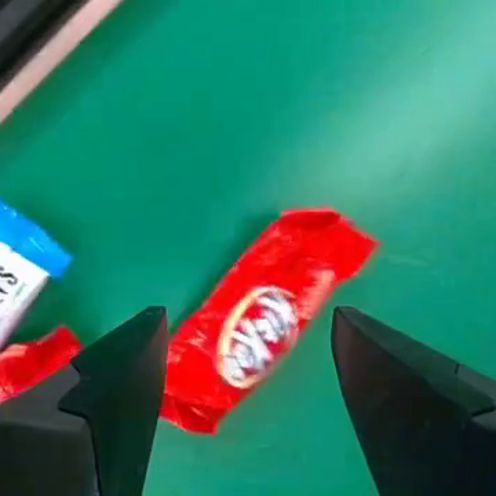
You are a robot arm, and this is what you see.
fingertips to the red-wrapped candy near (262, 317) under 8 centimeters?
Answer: yes
